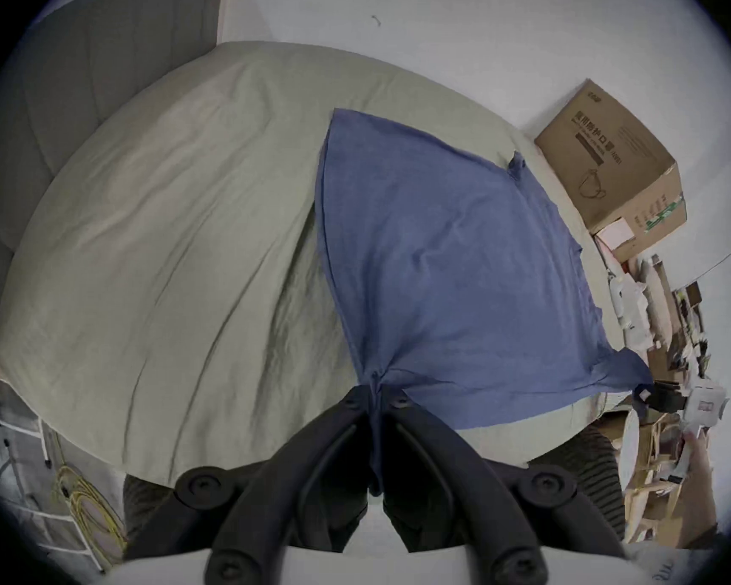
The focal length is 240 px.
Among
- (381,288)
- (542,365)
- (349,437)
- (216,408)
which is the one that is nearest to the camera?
(349,437)

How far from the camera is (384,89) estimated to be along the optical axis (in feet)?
1.599

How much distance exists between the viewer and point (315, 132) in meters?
0.321

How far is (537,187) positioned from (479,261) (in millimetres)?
429

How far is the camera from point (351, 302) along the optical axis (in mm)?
232

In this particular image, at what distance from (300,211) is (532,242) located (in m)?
0.418

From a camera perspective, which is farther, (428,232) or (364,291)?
(428,232)

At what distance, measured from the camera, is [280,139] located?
0.293 m

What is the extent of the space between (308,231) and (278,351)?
0.126m

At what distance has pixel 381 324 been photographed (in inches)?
9.24

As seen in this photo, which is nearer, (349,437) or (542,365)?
(349,437)

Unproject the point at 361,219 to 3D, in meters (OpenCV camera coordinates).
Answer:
(-0.005, -0.084, 0.270)

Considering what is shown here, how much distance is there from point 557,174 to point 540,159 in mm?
127

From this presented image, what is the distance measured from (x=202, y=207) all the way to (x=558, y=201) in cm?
91.2

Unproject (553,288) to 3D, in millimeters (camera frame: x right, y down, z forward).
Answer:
(351, -6, 362)

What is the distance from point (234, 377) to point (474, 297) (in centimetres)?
27.8

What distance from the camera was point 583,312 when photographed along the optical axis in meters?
0.381

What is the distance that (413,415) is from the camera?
0.260 feet

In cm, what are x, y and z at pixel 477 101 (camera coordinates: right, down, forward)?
(48.9, -84.4, 76.8)

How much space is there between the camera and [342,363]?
213 mm

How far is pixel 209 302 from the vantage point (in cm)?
18.9

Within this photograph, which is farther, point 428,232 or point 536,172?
point 536,172

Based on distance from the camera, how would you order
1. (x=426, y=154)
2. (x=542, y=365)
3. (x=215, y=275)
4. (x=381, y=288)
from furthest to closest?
1. (x=426, y=154)
2. (x=542, y=365)
3. (x=381, y=288)
4. (x=215, y=275)
